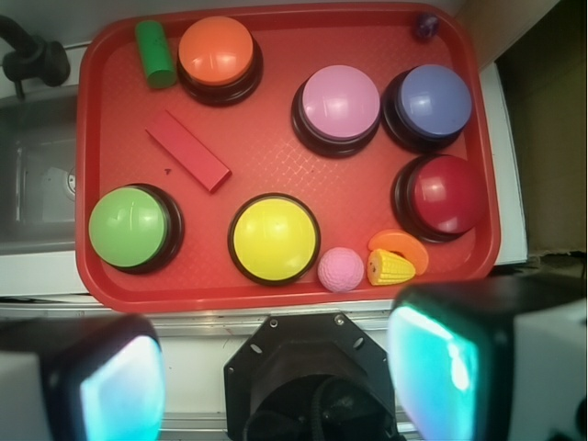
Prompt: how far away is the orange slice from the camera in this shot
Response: The camera is separated from the orange slice by 0.289 metres.

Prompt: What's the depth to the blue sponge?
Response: This image doesn't seem to have a blue sponge in it.

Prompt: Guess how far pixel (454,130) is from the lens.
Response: The distance between the lens and pixel (454,130) is 0.280 metres.

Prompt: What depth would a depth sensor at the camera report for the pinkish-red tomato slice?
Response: I don't see the pinkish-red tomato slice anywhere in the frame.

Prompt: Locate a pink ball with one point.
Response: (341,268)

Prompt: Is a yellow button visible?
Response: yep

